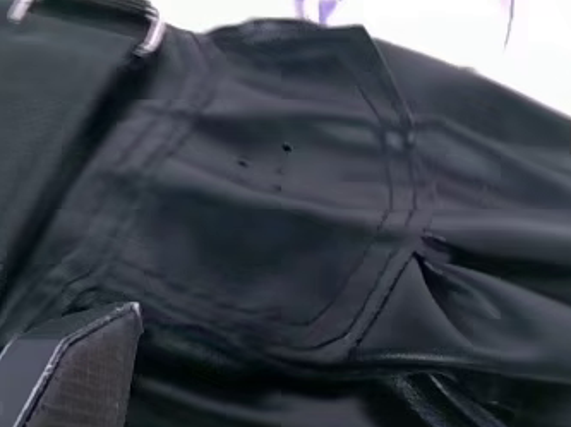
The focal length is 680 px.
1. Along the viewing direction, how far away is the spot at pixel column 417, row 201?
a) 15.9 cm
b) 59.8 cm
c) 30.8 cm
a)
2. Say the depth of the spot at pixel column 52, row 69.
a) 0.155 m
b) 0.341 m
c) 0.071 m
a)
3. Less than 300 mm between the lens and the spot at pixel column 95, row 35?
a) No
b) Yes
b)
